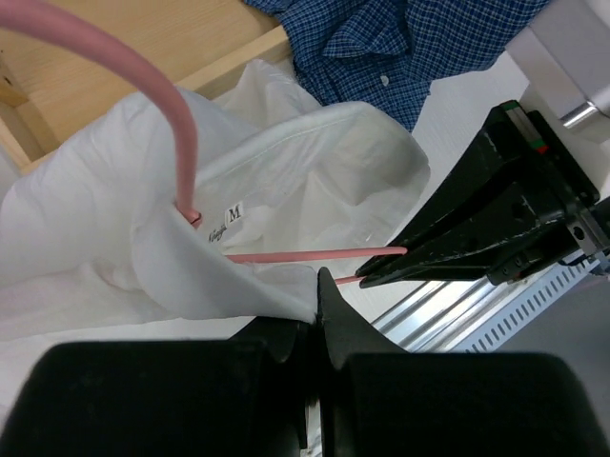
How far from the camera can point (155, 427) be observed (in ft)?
0.10

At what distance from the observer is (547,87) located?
12.2 centimetres

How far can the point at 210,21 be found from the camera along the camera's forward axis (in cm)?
43.3

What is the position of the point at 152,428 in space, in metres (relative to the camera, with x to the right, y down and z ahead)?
(-0.013, 0.016, 0.030)

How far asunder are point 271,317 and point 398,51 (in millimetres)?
370

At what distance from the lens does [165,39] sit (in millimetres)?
425

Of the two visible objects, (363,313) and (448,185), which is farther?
(363,313)

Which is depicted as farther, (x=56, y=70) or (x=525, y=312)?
(x=525, y=312)

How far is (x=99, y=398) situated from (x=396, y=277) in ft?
0.72

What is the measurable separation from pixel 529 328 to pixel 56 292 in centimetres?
53.5

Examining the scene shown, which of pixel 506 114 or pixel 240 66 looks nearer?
pixel 506 114

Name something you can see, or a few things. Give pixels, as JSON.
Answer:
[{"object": "pink hanger", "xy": [286, 255]}]

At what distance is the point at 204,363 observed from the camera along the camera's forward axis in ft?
0.11

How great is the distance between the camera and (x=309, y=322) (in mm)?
92

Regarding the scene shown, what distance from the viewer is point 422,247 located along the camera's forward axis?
0.695 ft

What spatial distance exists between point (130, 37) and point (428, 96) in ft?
1.20

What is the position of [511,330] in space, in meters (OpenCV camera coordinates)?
(0.269, 0.136, 0.492)

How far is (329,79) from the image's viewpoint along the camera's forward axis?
1.486 ft
